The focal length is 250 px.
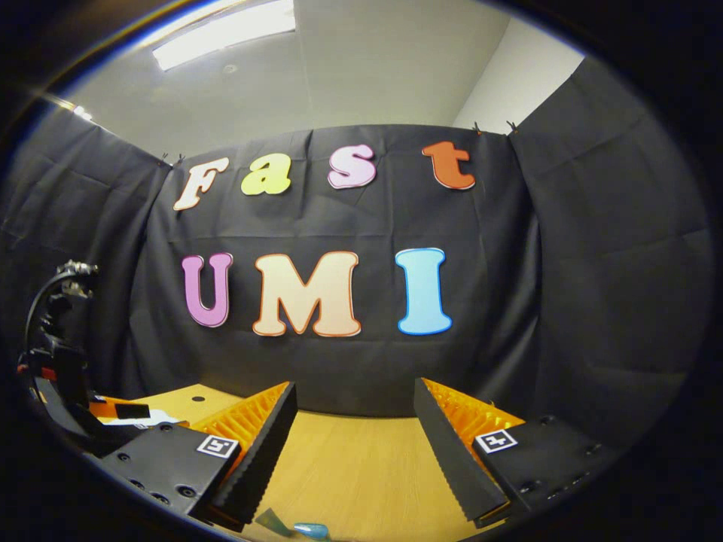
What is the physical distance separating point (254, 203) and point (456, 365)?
1019 mm

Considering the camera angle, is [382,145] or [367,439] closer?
[367,439]

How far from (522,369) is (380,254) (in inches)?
28.53

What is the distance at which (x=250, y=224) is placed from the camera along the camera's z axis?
84.1 centimetres

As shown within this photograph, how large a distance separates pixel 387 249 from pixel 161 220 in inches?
43.59

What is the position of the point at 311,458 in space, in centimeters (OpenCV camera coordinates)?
(-12.7, 55.1, 43.5)

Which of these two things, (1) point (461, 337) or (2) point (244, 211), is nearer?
(1) point (461, 337)

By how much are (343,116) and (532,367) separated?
8.259ft

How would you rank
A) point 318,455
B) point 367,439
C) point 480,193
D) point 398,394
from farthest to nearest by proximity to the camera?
point 480,193 → point 398,394 → point 367,439 → point 318,455

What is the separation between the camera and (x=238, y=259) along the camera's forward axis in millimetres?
809

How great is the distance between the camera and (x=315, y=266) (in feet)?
2.64

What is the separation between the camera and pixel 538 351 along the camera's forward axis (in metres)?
0.67

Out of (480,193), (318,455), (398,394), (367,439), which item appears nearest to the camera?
(318,455)

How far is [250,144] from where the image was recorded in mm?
970

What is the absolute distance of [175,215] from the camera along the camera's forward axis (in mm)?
883

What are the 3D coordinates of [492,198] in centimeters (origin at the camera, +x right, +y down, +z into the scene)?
(50.9, -32.1, 79.7)

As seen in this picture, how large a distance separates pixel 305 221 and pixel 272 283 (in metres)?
0.28

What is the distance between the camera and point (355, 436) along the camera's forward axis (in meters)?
0.57

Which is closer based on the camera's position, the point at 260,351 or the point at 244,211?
the point at 260,351

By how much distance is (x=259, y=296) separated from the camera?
0.78 metres

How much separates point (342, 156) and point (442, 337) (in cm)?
88.0

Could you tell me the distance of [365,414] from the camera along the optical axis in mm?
701

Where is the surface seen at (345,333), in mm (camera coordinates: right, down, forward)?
(-52, 231, 755)
